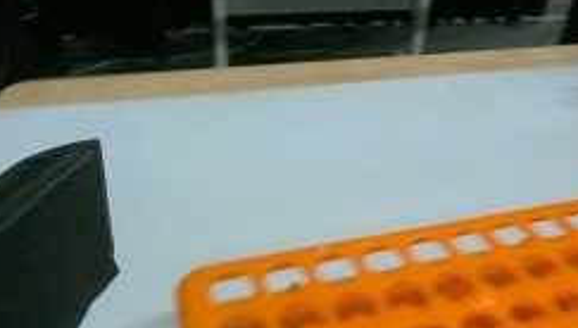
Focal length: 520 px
distance from camera to point 529,148?
16.0 inches
distance from camera to point 481,10?
100.8 inches
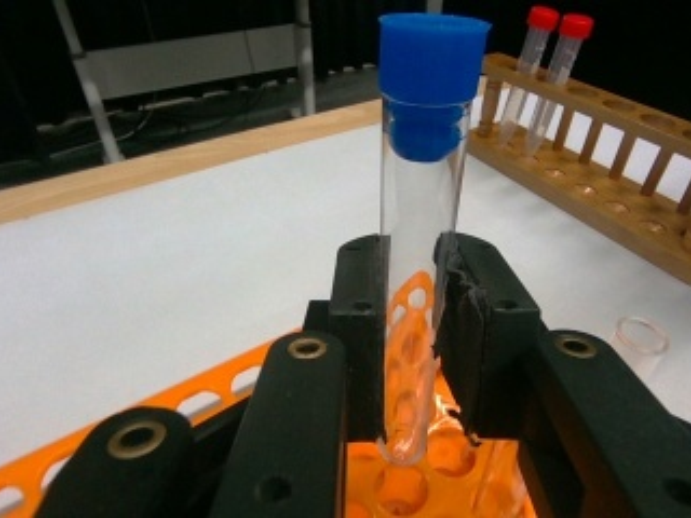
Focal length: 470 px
distance from camera to the blue cap at 432,83?
2.2 inches
distance from camera to point 502,473?
6.2 inches
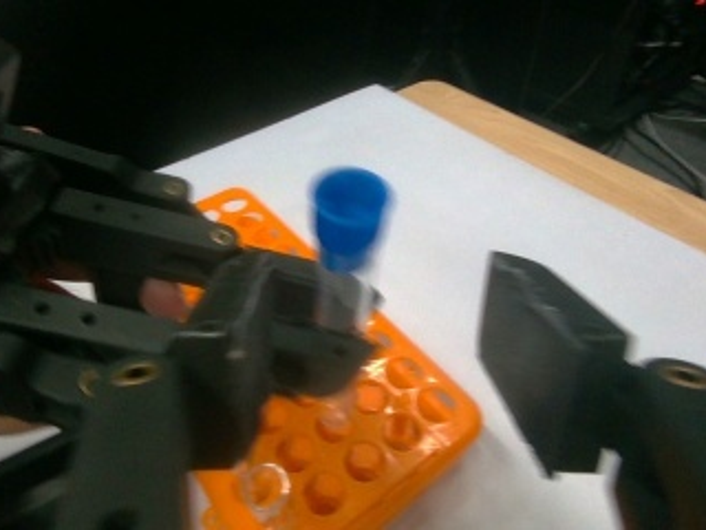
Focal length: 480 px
distance from camera to the orange rack at 382,440?
8.7 inches
distance from camera to point 568,120?
61.3 inches
